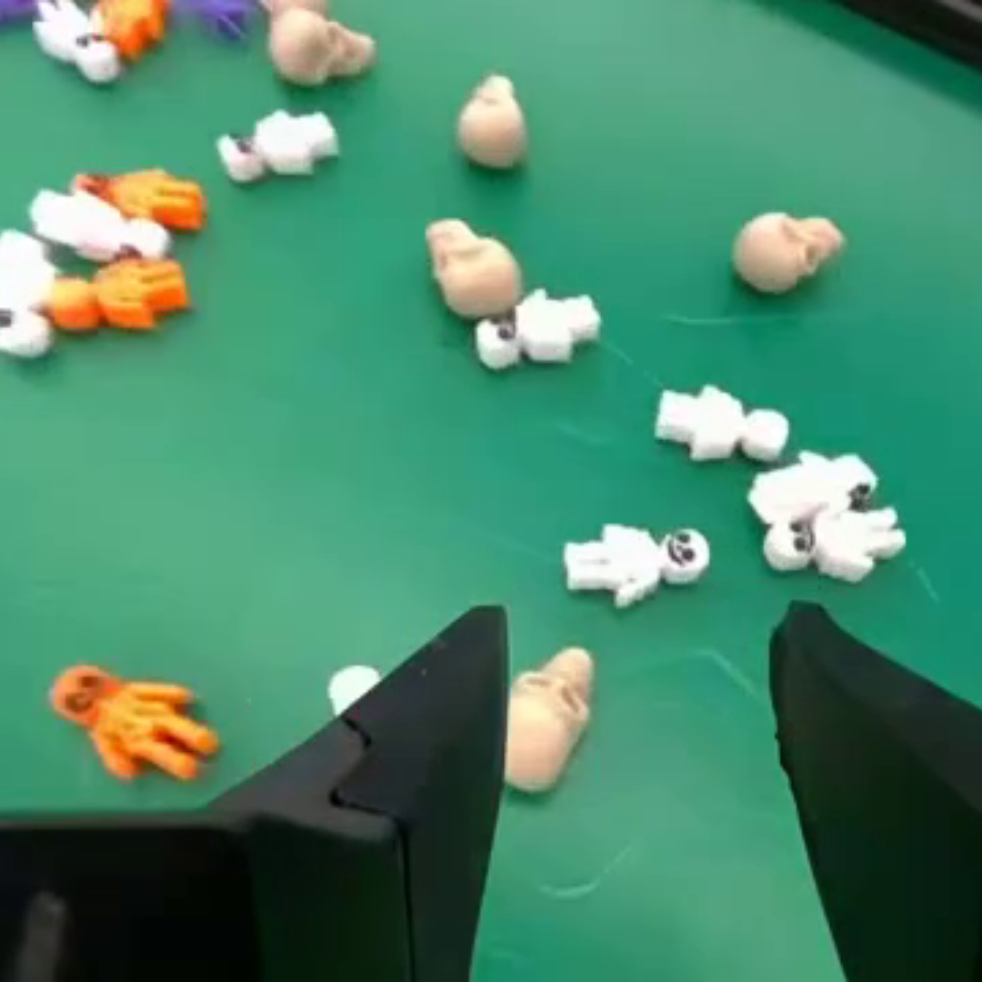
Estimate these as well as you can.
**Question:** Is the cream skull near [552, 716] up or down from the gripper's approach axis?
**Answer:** Down.

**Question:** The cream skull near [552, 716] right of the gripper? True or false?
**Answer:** False.

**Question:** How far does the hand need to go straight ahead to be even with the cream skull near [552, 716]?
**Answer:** 70 millimeters.

